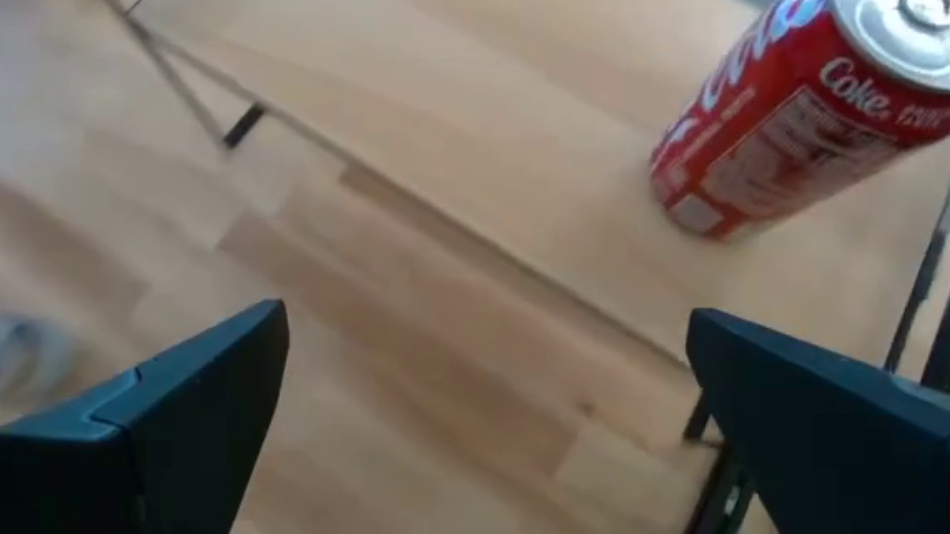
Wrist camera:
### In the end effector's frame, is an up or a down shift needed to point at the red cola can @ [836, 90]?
Up

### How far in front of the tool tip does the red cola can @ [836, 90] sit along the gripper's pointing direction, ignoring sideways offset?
58mm

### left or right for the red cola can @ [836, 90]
Right

